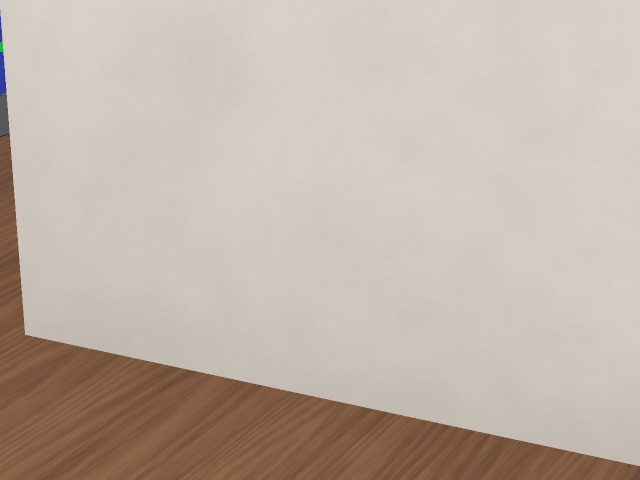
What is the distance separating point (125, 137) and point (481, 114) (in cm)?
13.9

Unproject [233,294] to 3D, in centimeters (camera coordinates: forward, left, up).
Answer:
(56.2, 3.2, -2.0)

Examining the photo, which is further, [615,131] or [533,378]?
[533,378]

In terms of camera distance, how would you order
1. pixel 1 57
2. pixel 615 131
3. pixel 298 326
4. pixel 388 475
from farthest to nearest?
pixel 1 57 → pixel 298 326 → pixel 388 475 → pixel 615 131

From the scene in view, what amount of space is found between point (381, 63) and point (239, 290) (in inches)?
4.24

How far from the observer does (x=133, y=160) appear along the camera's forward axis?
56.0cm

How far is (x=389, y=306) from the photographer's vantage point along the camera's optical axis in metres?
0.536

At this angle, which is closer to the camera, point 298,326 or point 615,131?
point 615,131

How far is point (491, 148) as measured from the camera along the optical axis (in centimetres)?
50.0

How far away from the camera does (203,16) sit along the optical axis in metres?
0.527

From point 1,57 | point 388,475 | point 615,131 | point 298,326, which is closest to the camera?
point 615,131

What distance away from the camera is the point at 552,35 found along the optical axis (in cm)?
47.8

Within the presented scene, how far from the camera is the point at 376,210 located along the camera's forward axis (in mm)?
525

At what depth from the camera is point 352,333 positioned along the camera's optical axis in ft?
1.794

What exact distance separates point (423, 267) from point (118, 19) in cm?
14.0

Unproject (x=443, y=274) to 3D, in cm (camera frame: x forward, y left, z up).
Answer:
(52.3, -4.3, -1.2)

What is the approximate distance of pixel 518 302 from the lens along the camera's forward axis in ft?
1.689

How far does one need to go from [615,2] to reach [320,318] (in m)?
0.160

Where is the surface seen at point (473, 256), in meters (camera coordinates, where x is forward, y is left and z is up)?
(0.516, -0.052, -0.006)

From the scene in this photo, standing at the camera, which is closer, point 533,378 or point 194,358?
point 533,378

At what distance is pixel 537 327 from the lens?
0.515 m

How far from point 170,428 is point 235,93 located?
12.1cm

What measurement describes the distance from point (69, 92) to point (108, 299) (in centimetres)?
8.3
